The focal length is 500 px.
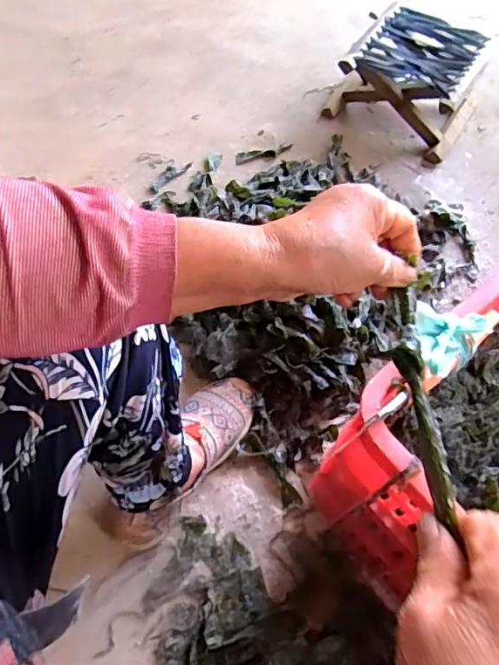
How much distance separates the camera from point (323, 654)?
1.796 ft

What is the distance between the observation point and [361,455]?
0.48 metres

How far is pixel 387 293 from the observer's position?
0.33 meters

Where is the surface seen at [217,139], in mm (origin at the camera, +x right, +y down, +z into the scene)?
(-64, -379, 935)

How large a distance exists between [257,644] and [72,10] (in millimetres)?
1301

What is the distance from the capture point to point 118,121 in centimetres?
93.7

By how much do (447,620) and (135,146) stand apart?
0.93 meters

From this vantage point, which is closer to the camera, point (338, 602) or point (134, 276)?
point (134, 276)

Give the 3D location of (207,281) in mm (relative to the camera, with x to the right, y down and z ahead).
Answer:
(-23, -28, 259)

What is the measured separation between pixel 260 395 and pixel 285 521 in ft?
0.50

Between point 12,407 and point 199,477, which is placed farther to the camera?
point 199,477

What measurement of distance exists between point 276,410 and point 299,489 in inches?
3.92

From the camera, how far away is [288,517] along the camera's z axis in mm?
633

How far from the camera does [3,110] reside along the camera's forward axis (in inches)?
37.06

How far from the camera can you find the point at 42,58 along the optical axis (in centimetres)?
105.2

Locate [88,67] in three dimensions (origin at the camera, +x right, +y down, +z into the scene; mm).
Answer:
(-352, -578, 1016)

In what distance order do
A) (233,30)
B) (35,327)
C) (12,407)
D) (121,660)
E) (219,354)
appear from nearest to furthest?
1. (35,327)
2. (12,407)
3. (121,660)
4. (219,354)
5. (233,30)

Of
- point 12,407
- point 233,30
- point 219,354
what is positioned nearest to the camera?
point 12,407

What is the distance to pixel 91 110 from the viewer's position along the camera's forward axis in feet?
3.12

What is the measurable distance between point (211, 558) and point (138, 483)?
160mm

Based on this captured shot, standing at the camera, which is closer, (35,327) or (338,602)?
(35,327)

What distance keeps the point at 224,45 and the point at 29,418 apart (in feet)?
3.46

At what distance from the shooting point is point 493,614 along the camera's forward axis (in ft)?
0.65
